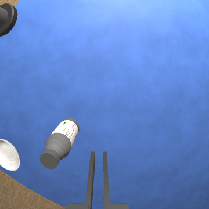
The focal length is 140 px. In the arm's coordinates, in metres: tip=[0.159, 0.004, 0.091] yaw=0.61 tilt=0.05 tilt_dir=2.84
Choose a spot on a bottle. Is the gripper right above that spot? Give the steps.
Bottle: at (59, 143)
Going straight down, the gripper lands at: (103, 108)
Gap right in the picture ≈ -0.071 m
Gap up in the picture ≈ -0.031 m
Picture right, in the arm's axes = (cos(yaw), sin(yaw)) = (cos(0.61), sin(0.61)) = (0.820, 0.573)
Picture up, in the arm's axes = (-sin(yaw), cos(yaw)) = (-0.573, 0.820)
Move = gap right × picture right + gap up × picture up = -0.071 × (0.820, 0.573) + (-0.031) × (-0.573, 0.820) = (-0.040, -0.066) m
Goal = tip + move = (0.159, 0.004) + (-0.040, -0.066) = (0.119, -0.062) m
Distance to move = √((-0.040)² + (-0.066)²) = 0.077 m
Lined up (within 0.02 m)? 0.077 ≥ 0.02, so no
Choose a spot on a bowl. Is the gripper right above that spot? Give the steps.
Bowl: at (5, 154)
Going straight down, the gripper lands at: (103, 108)
Gap right in the picture ≈ -0.307 m
Gap up in the picture ≈ -0.141 m
Picture right, in the arm's axes = (cos(yaw), sin(yaw)) = (cos(0.61), sin(0.61)) = (0.820, 0.573)
Picture up, in the arm's axes = (-sin(yaw), cos(yaw)) = (-0.573, 0.820)
Move = gap right × picture right + gap up × picture up = -0.307 × (0.820, 0.573) + (-0.141) × (-0.573, 0.820) = (-0.171, -0.292) m
Goal = tip + move = (0.159, 0.004) + (-0.171, -0.292) = (-0.012, -0.288) m
Distance to move = √((-0.171)² + (-0.292)²) = 0.338 m
Lined up (within 0.02 m)? 0.338 ≥ 0.02, so no
